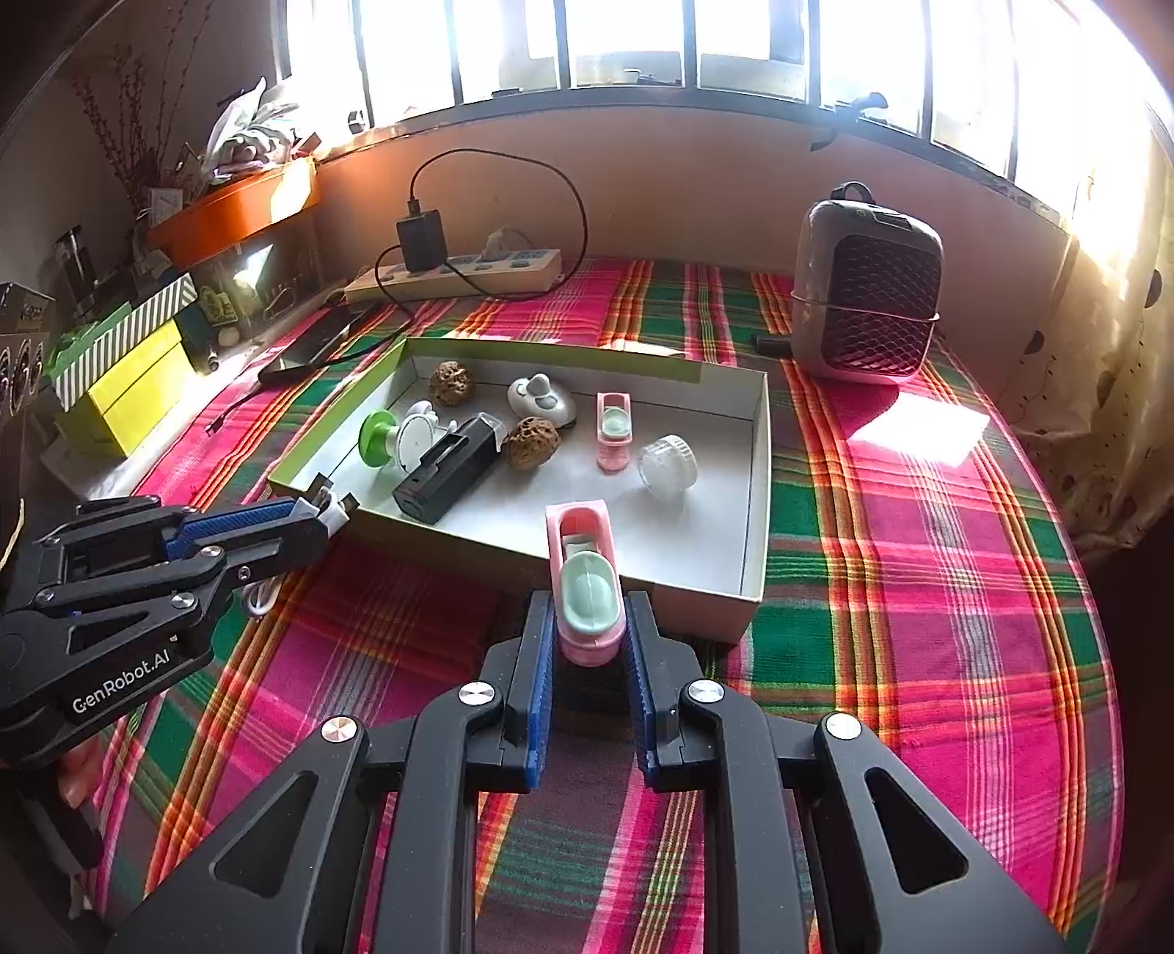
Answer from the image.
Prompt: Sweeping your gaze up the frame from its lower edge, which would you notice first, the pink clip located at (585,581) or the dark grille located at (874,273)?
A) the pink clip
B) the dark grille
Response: A

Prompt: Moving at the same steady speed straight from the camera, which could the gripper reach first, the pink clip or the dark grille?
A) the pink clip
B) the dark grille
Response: A

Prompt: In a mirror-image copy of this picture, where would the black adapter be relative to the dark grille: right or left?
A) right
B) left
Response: A

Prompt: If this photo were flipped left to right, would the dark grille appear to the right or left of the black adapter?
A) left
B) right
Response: A

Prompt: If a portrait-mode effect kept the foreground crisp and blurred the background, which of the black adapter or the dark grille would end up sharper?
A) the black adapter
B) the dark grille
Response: B

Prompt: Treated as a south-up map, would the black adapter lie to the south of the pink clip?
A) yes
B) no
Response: A

